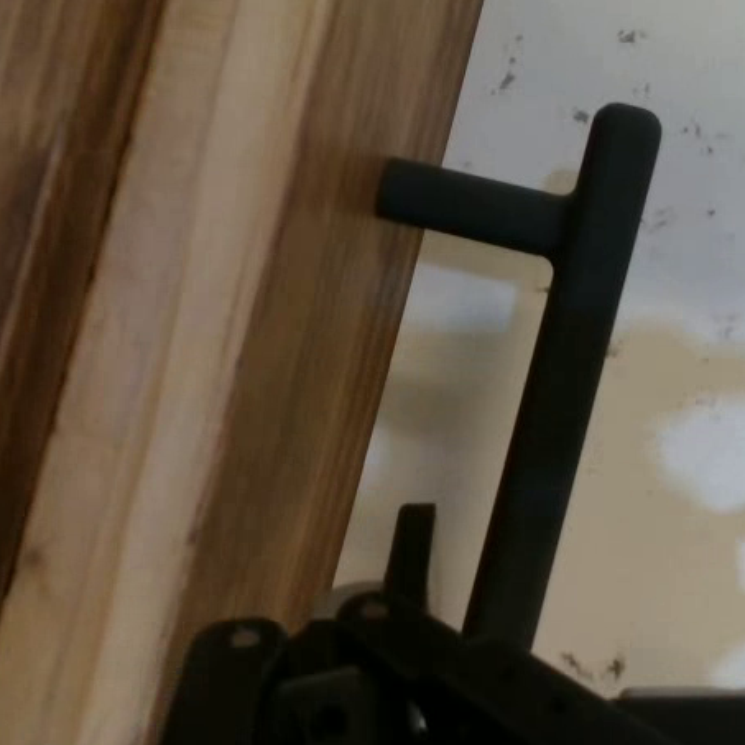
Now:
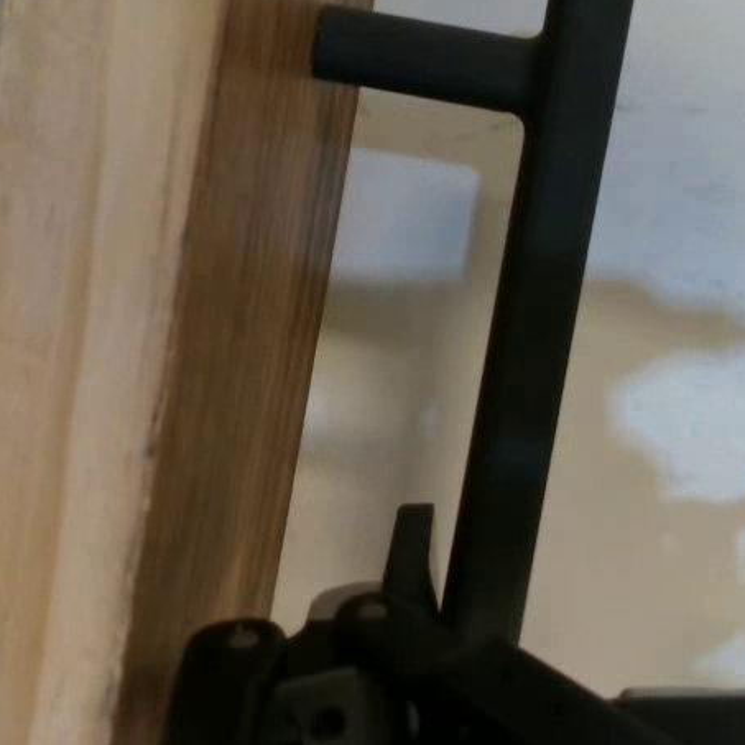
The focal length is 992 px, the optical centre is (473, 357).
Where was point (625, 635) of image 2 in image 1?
out of view
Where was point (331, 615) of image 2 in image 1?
on the gripper
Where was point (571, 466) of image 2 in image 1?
out of view
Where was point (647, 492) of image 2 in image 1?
out of view
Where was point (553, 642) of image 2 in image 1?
out of view
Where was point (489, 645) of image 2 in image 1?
on the gripper
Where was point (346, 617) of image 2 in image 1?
on the gripper
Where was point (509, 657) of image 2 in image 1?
on the gripper
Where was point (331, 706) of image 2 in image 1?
on the gripper
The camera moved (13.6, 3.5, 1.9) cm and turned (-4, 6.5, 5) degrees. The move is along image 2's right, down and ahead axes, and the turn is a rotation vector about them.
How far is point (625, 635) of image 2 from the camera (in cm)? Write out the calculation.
Match in image 1: out of view, so can't triangulate
Estimated depth ~ 25.1 cm
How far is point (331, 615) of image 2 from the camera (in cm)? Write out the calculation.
Match in image 1: it moves with the camera, so can't triangulate
Estimated depth ~ 13.0 cm
